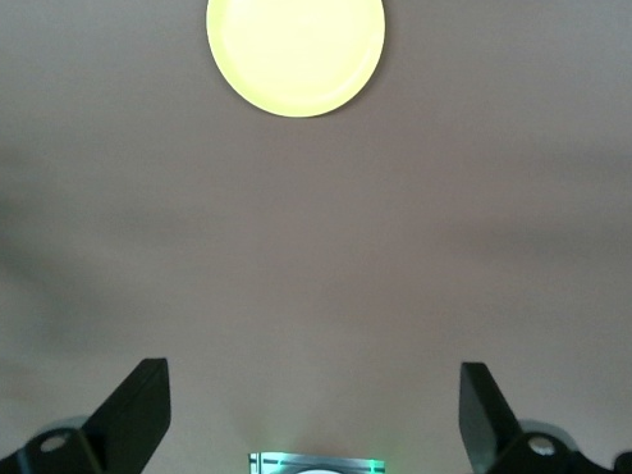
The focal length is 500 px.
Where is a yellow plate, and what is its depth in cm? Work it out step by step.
Position in the image: (297, 22)
Edge pixels: (206, 23), (385, 23)
Apparent size = 385 - 206 = 179 px
Real size ≈ 18.6 cm
Depth = focal length * real size / apparent size = 500 * 18.6 / 179 = 52.0 cm
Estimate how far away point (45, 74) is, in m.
0.553
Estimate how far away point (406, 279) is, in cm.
61.2
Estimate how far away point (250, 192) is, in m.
0.586
